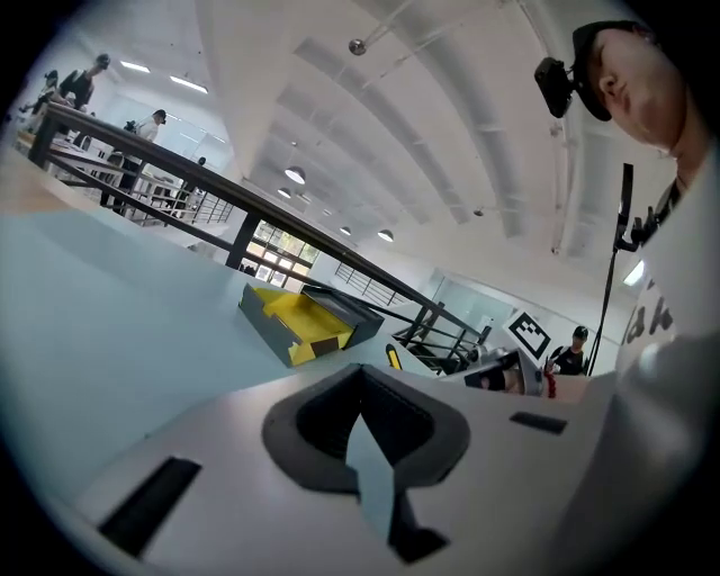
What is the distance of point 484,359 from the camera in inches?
6.73

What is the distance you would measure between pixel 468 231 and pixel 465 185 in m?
1.497

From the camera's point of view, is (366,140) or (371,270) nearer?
(371,270)

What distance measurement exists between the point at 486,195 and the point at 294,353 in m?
4.104

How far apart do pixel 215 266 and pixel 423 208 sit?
16.199ft

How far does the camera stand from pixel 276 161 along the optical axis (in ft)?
13.060

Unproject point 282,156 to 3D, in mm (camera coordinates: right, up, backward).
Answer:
(-2118, 3568, -3819)

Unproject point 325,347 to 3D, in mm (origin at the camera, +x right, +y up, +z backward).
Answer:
(-66, -122, -320)

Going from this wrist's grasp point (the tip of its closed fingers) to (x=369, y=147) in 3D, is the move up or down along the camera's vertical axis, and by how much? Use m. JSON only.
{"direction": "up", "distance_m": 3.067}

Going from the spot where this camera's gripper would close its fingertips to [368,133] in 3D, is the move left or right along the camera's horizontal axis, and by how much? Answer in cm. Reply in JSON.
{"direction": "right", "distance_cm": 17.3}

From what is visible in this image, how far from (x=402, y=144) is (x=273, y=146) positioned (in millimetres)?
3329

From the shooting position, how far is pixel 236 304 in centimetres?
32.5

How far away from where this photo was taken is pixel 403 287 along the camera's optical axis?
44.04 inches

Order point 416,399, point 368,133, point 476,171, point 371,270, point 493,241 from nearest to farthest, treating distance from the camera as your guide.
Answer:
point 416,399 → point 371,270 → point 476,171 → point 368,133 → point 493,241

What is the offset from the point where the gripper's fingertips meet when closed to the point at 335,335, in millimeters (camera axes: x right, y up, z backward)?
(-57, -51, -230)

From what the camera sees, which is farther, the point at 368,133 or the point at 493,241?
the point at 493,241

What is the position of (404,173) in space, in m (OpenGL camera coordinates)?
(1.047, 2.608, -3.483)

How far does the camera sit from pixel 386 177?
3797 millimetres

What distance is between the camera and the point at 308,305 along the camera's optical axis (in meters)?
0.502

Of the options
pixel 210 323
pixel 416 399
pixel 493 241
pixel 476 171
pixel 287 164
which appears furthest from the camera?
pixel 287 164

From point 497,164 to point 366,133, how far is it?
99.72 inches

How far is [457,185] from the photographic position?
9.792 ft

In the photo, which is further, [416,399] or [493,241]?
[493,241]

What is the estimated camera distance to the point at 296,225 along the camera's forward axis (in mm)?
644

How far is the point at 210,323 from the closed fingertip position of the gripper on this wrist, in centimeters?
28.1

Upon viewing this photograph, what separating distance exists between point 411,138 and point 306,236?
3.348m

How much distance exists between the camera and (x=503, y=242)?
3.366 m
